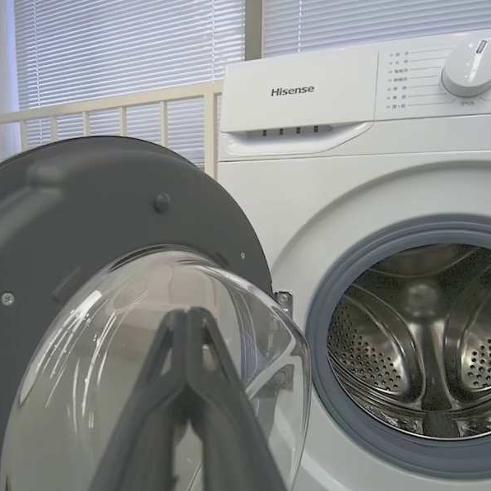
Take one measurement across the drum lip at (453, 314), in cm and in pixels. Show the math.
True size ≈ 30.9 cm
Opposite edges: (438, 215), (480, 478)
Size in the image = sqrt((480 - 438)^2 + (478 - 215)^2) = 266 px
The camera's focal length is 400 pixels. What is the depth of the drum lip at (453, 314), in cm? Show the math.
Depth = focal length * true size / size in the image = 400 * 30.9 / 266 = 46.5 cm
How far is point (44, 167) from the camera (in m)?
0.216
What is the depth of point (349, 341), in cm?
80.0
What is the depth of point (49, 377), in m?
0.200
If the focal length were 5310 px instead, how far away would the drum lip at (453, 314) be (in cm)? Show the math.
Depth = focal length * true size / size in the image = 5310 * 30.9 / 266 = 616.8 cm
